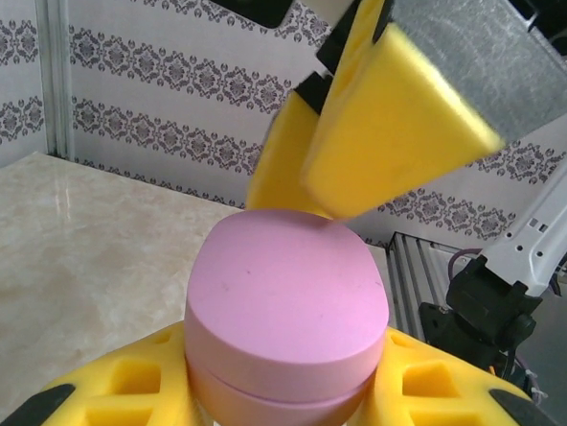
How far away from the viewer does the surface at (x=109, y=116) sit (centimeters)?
75.7 cm
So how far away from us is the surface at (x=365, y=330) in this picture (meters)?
0.065 m
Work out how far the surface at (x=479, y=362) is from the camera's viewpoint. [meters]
0.451 m
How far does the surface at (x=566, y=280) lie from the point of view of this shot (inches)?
29.9 in
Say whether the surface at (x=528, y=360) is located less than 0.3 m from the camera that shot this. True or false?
False
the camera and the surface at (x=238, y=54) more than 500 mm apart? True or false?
True
